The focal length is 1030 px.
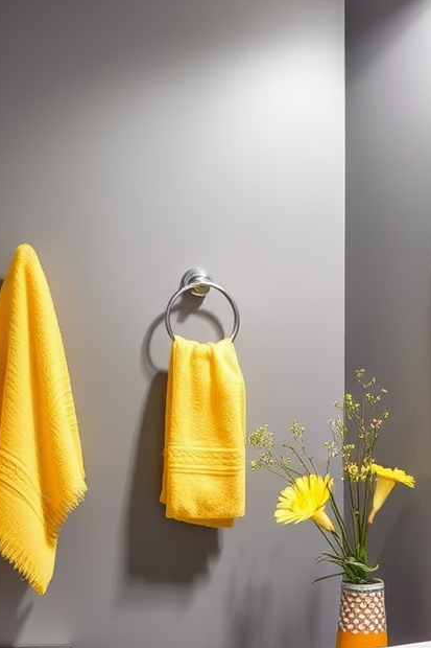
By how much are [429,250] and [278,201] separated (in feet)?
1.32

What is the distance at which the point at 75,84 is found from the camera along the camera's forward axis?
7.16 ft

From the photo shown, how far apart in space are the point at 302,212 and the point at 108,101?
18.9 inches

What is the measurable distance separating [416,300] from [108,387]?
2.14 ft

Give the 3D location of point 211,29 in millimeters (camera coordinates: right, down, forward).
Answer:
(-9, -624, 2267)

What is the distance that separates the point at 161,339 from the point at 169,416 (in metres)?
0.17

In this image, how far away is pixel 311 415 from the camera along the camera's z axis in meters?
2.28

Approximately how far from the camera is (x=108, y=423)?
2145 mm

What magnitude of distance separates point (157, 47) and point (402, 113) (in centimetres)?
53

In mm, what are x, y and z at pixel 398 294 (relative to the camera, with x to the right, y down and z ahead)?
(371, -58, 2118)

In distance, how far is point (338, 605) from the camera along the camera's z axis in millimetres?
2233

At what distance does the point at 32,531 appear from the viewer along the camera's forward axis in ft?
6.45

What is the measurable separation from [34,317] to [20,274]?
3.5 inches

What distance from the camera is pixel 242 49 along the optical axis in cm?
228

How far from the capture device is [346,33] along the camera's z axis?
92.7 inches

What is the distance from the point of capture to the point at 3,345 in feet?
6.70

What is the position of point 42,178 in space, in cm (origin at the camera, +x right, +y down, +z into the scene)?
(-36, -30, 215)

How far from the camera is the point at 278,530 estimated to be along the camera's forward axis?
2229 mm
